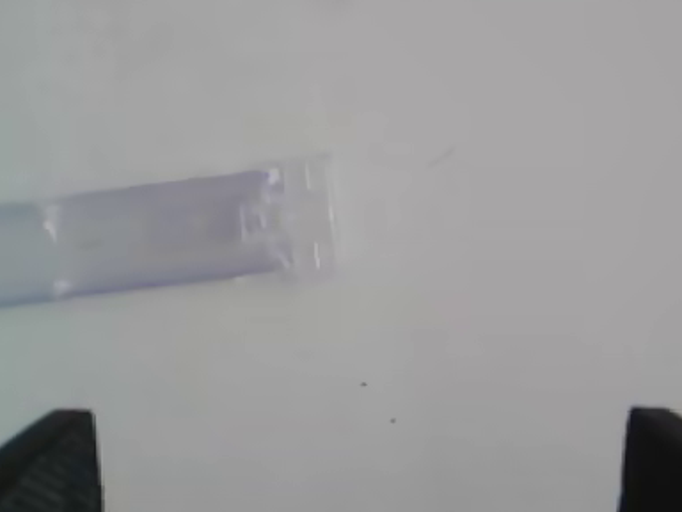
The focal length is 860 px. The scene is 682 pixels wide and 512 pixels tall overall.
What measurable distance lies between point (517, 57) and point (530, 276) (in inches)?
2.84

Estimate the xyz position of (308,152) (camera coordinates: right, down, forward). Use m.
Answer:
(-0.011, -0.034, 0.287)

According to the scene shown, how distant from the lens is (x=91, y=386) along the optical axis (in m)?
0.283

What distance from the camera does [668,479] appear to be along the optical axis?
0.103 m

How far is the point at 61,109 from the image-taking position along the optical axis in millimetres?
297

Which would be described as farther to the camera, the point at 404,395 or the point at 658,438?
the point at 404,395

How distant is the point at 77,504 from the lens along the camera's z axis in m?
0.112

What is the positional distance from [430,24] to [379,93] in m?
0.029

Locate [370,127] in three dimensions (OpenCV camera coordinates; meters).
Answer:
(0.010, -0.042, 0.287)

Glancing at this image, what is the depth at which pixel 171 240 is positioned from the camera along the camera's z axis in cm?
28.7

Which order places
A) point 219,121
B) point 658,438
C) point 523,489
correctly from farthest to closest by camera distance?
1. point 219,121
2. point 523,489
3. point 658,438

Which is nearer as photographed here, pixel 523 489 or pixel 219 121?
pixel 523 489

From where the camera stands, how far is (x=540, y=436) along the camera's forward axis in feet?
0.883

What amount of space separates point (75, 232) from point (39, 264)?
0.051 ft

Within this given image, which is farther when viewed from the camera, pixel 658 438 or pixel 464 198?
pixel 464 198

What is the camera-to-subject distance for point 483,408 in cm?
27.2

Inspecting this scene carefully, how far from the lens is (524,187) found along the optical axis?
0.280 meters

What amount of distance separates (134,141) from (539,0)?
0.142 meters

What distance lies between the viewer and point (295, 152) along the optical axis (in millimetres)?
288

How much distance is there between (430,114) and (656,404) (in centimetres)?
11.7

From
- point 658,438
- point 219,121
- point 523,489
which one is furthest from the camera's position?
point 219,121

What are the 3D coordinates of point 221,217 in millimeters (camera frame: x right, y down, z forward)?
(-39, -13, 287)
